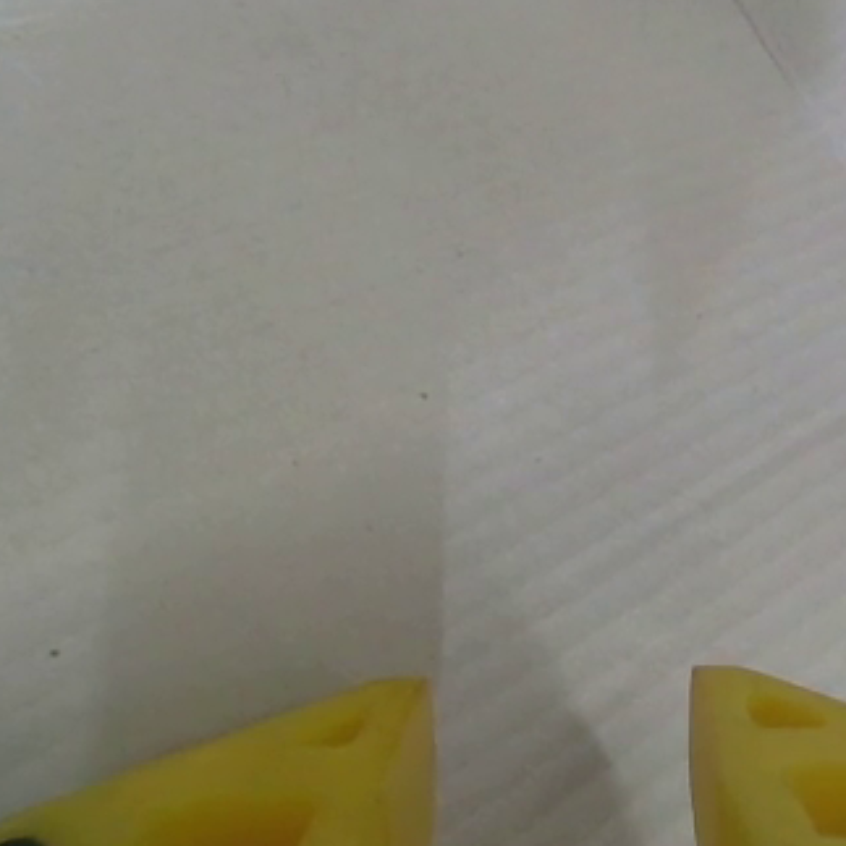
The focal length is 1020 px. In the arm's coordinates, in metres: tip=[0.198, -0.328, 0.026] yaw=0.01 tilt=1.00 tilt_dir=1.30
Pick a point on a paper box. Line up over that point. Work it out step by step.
Paper box: pixel (216, 375)
Where the gripper would land: (507, 738)
Offset right in the image ≈ -0.034 m
Offset up in the image ≈ 0.034 m
Image right, in the arm's axes = (cos(yaw), sin(yaw)) = (cos(0.01), sin(0.01)) = (1.000, 0.010)
Image up, in the arm's axes = (-sin(yaw), cos(yaw)) = (-0.010, 1.000)
Move = offset right × image right + offset up × image up = -0.034 × (1.000, 0.010) + 0.034 × (-0.010, 1.000) = (-0.034, 0.034) m
Goal = tip + move = (0.198, -0.328) + (-0.034, 0.034) = (0.164, -0.294) m
Length of the move = √((-0.034)² + 0.034²) = 0.048 m
Lined up already (within 0.02 m)? 0.048 ≥ 0.02, so no
